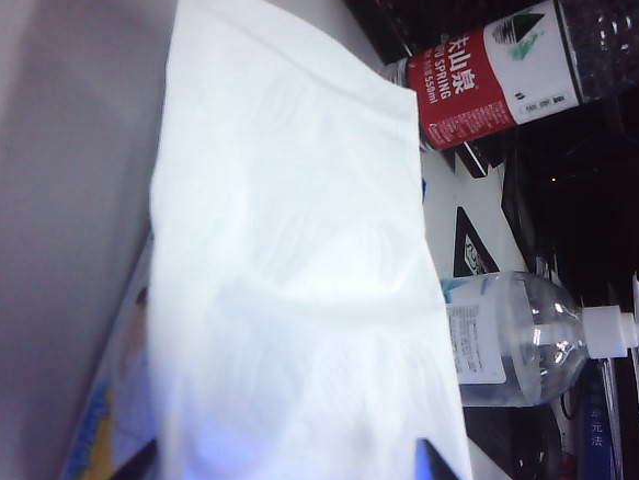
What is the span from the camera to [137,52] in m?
0.185

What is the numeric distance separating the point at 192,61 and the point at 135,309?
7.5 centimetres

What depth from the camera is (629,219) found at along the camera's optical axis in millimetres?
656

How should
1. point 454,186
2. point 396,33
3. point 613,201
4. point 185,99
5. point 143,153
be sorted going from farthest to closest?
point 613,201, point 454,186, point 396,33, point 143,153, point 185,99

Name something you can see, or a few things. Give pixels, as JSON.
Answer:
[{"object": "tissue", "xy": [297, 289]}]

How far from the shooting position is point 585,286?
758 millimetres

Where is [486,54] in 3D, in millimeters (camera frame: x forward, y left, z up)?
(283, -95, 106)

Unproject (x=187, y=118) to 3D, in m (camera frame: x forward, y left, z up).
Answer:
(0.132, 0.034, 0.032)

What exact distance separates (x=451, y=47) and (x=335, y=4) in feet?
0.278

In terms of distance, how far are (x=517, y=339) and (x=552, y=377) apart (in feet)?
0.110

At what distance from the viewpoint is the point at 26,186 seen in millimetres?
144

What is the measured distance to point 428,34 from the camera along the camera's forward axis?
36.8 centimetres

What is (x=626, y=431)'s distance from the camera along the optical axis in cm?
56.0

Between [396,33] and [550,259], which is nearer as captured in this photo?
[396,33]

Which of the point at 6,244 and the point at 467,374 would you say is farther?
the point at 467,374

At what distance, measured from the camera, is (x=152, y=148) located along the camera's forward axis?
18.3 centimetres

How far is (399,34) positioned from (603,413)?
495 mm

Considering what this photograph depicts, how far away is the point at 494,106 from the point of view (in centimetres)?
29.1
